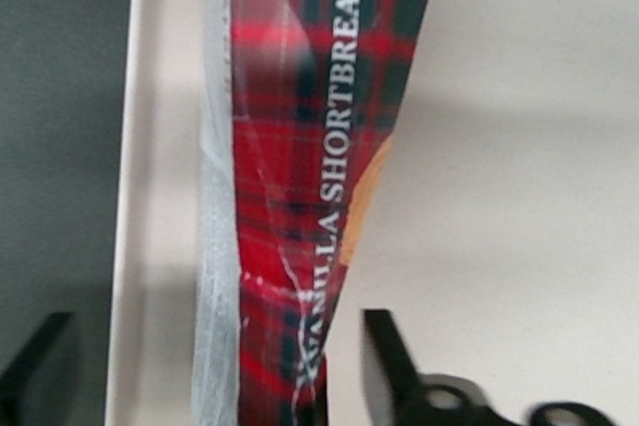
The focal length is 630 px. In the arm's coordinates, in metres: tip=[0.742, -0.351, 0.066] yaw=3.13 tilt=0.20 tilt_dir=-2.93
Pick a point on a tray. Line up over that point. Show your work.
Tray: at (577, 214)
Going straight down, the gripper lands at: (214, 327)
Gap right in the picture ≈ 0.152 m
Gap up in the picture ≈ 0.007 m
Picture right, in the arm's axes = (cos(yaw), sin(yaw)) = (cos(3.13), sin(3.13)) = (-1.000, 0.012)
Picture up, in the arm's axes = (-sin(yaw), cos(yaw)) = (-0.012, -1.000)
Move = gap right × picture right + gap up × picture up = 0.152 × (-1.000, 0.012) + 0.007 × (-0.012, -1.000) = (-0.152, -0.005) m
Goal = tip + move = (0.742, -0.351) + (-0.152, -0.005) = (0.590, -0.356) m
Distance to move = √((-0.152)² + (-0.005)²) = 0.152 m
Lined up before the move (within 0.02 m)? 0.152 ≥ 0.02, so no
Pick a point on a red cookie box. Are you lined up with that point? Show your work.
Red cookie box: at (329, 151)
Going straight down, the gripper lands at: (214, 327)
Gap right in the picture ≈ 0.016 m
Gap up in the picture ≈ 0.053 m
Picture right, in the arm's axes = (cos(yaw), sin(yaw)) = (cos(3.13), sin(3.13)) = (-1.000, 0.012)
Picture up, in the arm's axes = (-sin(yaw), cos(yaw)) = (-0.012, -1.000)
Move = gap right × picture right + gap up × picture up = 0.016 × (-1.000, 0.012) + 0.053 × (-0.012, -1.000) = (-0.017, -0.053) m
Goal = tip + move = (0.742, -0.351) + (-0.017, -0.053) = (0.725, -0.404) m
Distance to move = √((-0.017)² + (-0.053)²) = 0.056 m
Lined up (within 0.02 m)? 0.056 ≥ 0.02, so no
